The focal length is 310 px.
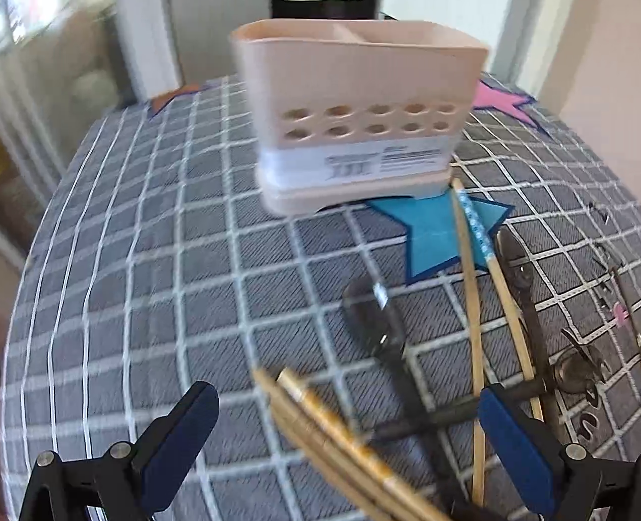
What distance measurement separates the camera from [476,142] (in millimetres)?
484

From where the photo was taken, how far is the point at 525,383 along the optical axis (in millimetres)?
236

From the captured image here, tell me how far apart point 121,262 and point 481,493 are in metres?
0.466

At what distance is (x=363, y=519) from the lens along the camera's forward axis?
180 millimetres

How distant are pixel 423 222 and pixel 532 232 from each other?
0.546ft

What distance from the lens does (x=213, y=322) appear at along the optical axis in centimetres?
28.9

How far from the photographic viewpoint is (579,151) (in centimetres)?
50.6

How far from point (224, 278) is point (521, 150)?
565 mm

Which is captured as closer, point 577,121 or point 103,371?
point 103,371

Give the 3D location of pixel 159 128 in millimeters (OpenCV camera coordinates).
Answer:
(-332, -278, 540)

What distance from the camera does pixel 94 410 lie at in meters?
0.229

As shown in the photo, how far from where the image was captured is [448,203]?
1.255 feet

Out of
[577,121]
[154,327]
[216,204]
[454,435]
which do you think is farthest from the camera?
[577,121]

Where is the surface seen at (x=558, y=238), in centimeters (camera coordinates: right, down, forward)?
(33.9, -4.2, 35.1)

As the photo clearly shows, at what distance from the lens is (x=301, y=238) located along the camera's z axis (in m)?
0.346

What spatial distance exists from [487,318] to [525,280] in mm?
84

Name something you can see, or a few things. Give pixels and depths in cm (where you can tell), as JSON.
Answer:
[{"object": "pink utensil holder", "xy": [359, 122]}, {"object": "checked tablecloth", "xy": [142, 278], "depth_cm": 32.3}, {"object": "dark spoon", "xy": [374, 308], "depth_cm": 29.3}]

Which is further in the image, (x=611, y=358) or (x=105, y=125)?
(x=105, y=125)
